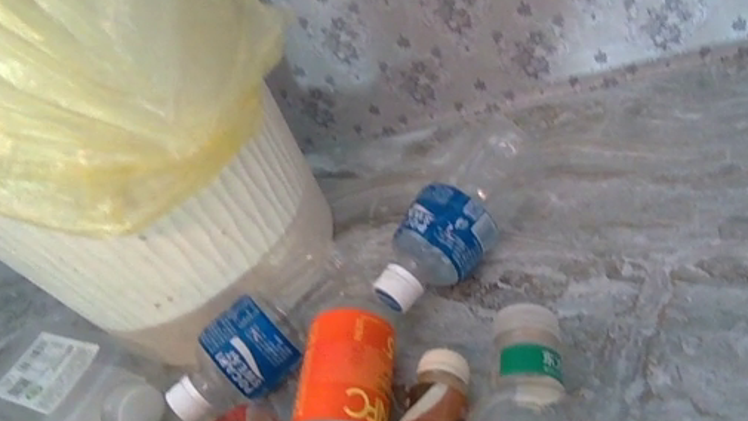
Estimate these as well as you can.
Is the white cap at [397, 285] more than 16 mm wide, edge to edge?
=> Yes.
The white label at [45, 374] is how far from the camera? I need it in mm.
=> 453
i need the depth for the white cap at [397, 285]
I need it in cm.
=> 39.7
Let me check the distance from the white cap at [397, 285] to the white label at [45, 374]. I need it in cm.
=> 29.5
